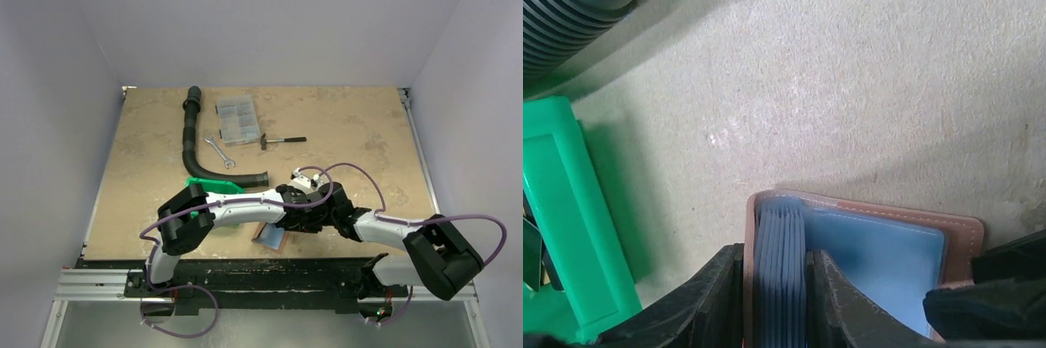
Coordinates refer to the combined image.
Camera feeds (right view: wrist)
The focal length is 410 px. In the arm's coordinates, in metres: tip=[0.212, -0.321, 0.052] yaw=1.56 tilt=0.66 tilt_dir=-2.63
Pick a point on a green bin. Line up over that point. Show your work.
Green bin: at (554, 196)
Going straight down, the gripper lands at: (789, 243)
Error right in the image ≈ -0.108 m
Error up in the image ≈ 0.010 m
Image right, in the arm's axes = (cos(yaw), sin(yaw)) = (cos(1.56), sin(1.56)) = (0.011, 1.000)
Image up, in the arm's axes = (-sin(yaw), cos(yaw)) = (-1.000, 0.011)
Move = error right × image right + error up × image up = -0.108 × (0.011, 1.000) + 0.010 × (-1.000, 0.011) = (-0.011, -0.108) m
Goal = tip + move = (0.212, -0.321) + (-0.011, -0.108) = (0.201, -0.429) m
Length of the move = √((-0.011)² + (-0.108)²) = 0.109 m
Already lined up (within 0.02 m)? 0.109 ≥ 0.02, so no
